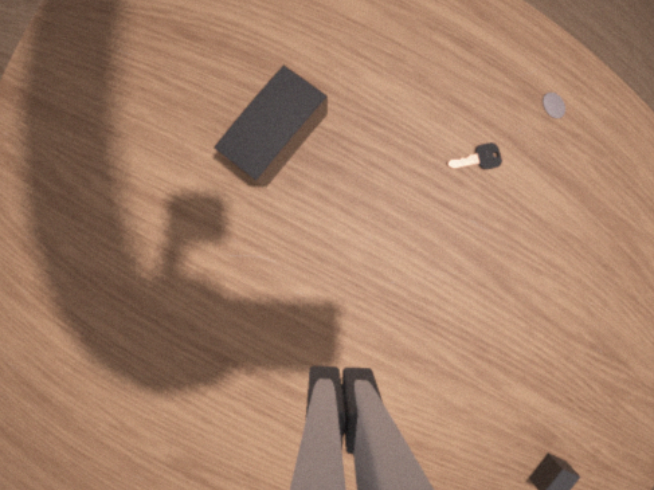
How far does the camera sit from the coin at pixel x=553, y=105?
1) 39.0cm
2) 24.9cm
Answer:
2)
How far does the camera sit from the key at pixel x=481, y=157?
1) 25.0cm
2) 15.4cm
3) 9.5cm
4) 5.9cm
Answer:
1)
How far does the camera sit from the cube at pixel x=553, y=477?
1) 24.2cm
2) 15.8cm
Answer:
1)
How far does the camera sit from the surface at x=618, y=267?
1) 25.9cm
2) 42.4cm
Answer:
1)
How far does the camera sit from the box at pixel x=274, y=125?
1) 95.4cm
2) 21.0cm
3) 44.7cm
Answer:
2)
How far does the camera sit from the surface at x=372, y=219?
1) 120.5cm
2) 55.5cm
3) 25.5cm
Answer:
3)
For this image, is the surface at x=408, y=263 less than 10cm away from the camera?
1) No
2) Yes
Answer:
1)
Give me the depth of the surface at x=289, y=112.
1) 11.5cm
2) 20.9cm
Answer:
2)
